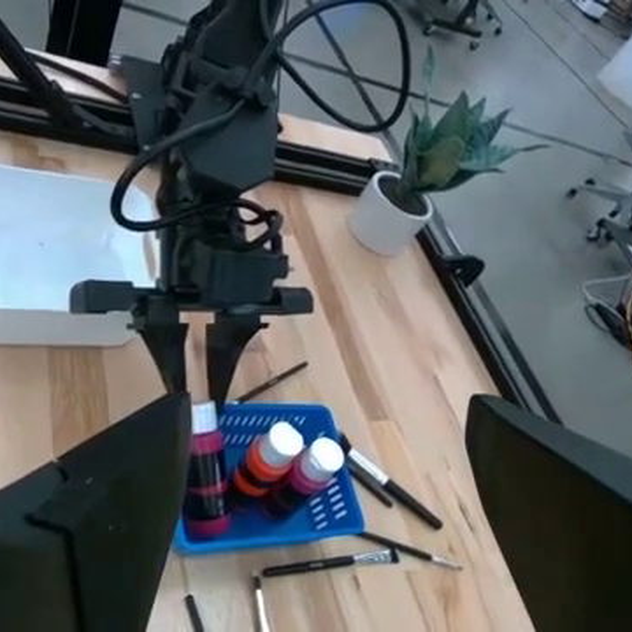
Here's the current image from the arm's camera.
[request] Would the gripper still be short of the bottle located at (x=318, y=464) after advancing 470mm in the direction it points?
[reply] No
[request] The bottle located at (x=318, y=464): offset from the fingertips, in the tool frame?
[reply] 18mm to the right, then 189mm down, then 257mm forward
